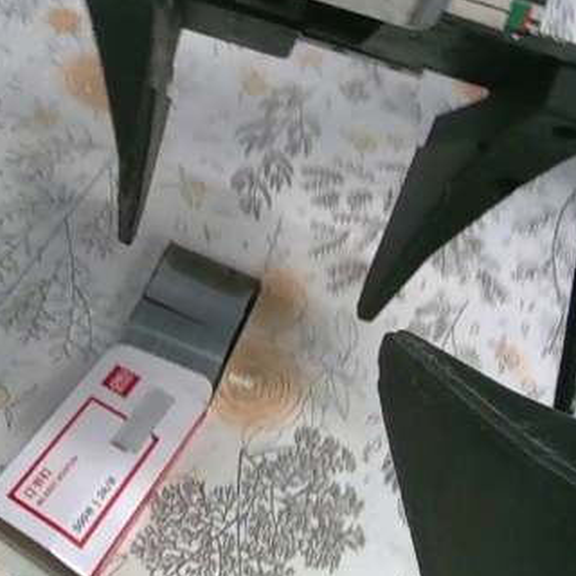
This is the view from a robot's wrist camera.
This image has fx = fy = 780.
Is the red-and-white box @ (69, 492) more than 7 cm wide, edge to edge?
no

Report the longest visible dimension of the red-and-white box @ (69, 492).
7.4 cm

Along the viewing direction, how far away is the red-and-white box @ (69, 492)?
22.5 cm

